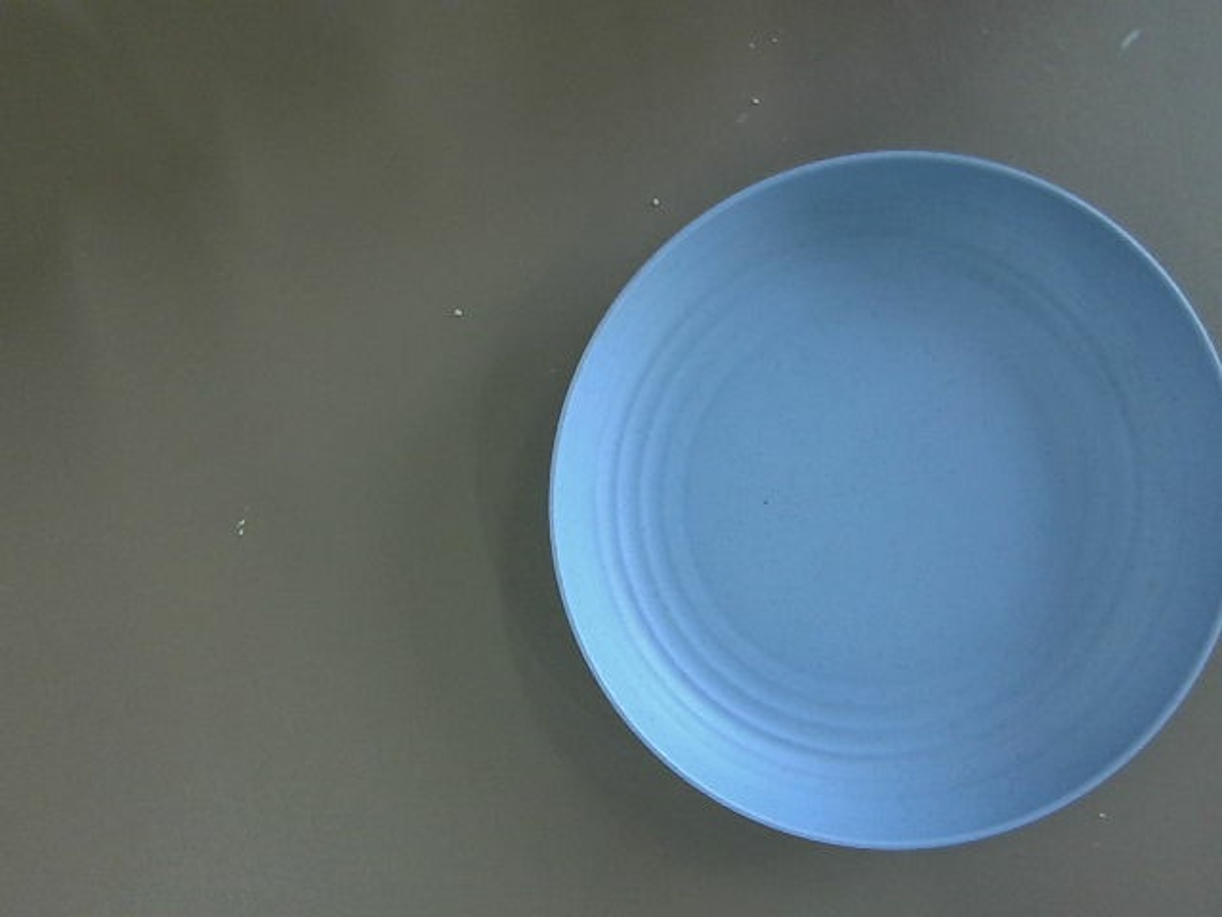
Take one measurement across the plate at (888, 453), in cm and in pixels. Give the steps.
True size ~ 22.6 cm
Edge pixels: (885, 153), (885, 847)
Apparent size = 847 - 153 = 694 px
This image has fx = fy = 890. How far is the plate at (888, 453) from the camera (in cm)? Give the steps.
Distance = focal length * true size / apparent size = 890 * 22.6 / 694 = 29.0 cm
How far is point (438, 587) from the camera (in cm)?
31.4
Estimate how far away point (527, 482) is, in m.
0.31
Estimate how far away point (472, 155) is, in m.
0.31
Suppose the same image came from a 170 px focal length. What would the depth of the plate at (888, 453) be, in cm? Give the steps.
Distance = focal length * true size / apparent size = 170 * 22.6 / 694 = 5.5 cm
